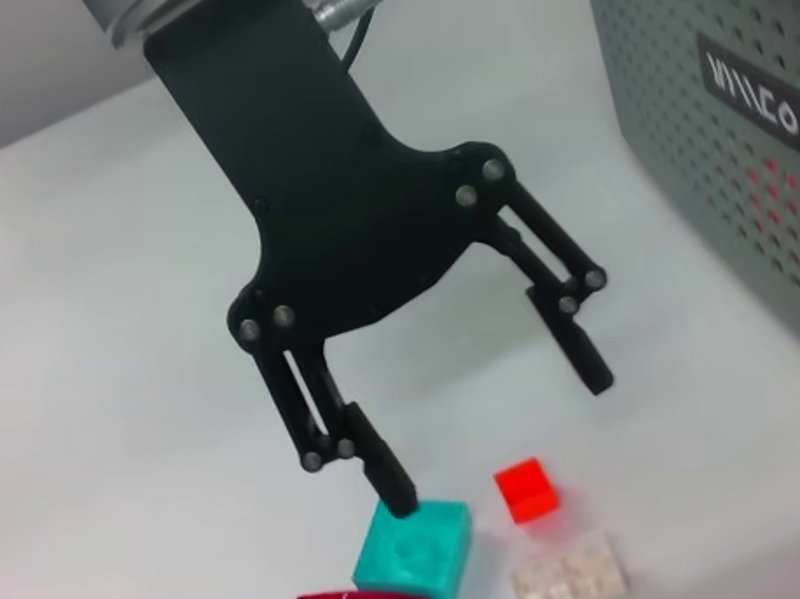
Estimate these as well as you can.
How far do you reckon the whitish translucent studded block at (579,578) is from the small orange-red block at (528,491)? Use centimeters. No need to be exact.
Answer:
3 cm
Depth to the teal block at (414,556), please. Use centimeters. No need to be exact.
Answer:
33 cm
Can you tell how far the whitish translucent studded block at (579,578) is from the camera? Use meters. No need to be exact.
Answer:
0.32 m
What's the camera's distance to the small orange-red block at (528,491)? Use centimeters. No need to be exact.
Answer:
34 cm
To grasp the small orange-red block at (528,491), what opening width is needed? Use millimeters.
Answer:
16 mm
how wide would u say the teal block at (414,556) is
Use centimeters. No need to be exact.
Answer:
3 cm
